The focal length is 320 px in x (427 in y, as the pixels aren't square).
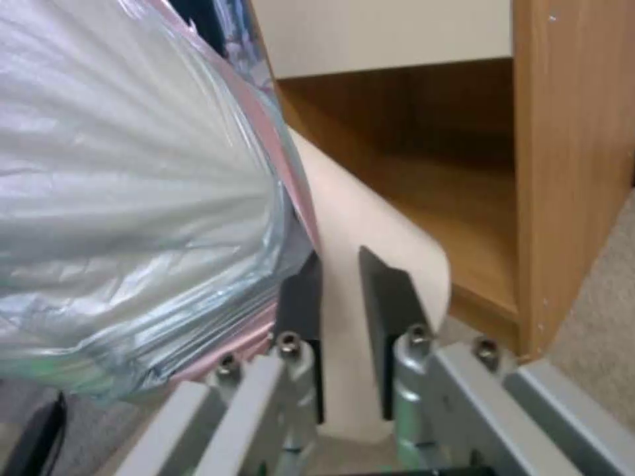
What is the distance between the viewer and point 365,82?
25.52 inches

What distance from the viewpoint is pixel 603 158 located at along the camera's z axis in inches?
14.65

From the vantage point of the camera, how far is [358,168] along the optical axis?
26.88 inches

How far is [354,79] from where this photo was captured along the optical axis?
0.63 m
